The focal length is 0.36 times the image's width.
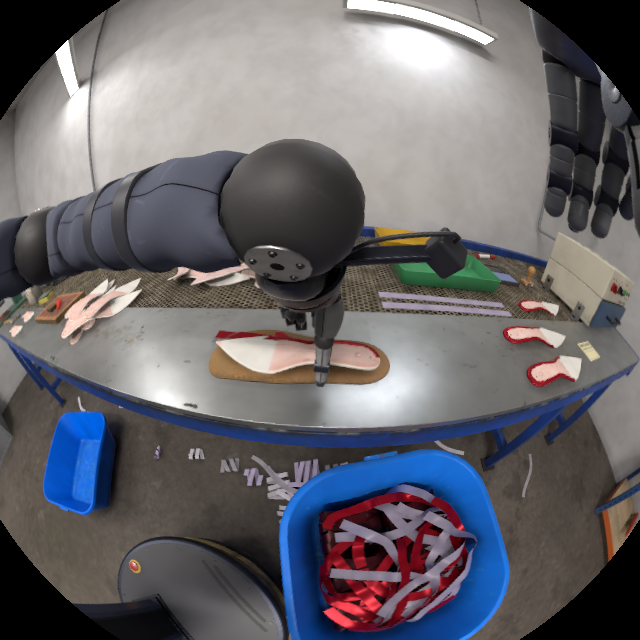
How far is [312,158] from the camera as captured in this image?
72 mm

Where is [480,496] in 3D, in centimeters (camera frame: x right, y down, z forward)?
(32.4, 35.6, 27.6)

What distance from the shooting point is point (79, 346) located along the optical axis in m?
0.321

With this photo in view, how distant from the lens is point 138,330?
1.233 feet

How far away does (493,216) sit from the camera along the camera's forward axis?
2.633 ft

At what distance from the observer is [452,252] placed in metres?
0.122

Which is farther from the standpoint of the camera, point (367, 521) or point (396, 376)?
point (367, 521)

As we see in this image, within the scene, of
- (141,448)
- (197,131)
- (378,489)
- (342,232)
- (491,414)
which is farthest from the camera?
(141,448)

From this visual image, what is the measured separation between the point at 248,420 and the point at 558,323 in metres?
0.812

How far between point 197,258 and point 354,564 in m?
0.541

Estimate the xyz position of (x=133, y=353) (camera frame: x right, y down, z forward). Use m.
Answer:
(-0.351, 0.063, 0.323)

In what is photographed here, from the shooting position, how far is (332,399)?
27.8cm

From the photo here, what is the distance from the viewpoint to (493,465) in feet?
2.228

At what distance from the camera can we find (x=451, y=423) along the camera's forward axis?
24.7 centimetres

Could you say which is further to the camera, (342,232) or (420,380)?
(420,380)

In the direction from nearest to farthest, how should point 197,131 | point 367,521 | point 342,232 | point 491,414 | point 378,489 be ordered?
point 342,232
point 491,414
point 367,521
point 378,489
point 197,131

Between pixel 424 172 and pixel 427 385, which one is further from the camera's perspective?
pixel 424 172

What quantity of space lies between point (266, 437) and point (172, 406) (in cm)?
13.9

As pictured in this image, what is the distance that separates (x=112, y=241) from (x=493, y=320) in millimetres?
612

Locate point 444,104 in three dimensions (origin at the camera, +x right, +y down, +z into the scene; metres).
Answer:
(0.512, -0.887, 0.527)

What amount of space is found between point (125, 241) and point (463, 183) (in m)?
1.136

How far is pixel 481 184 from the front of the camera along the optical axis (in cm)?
72.2

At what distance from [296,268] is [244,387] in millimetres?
242
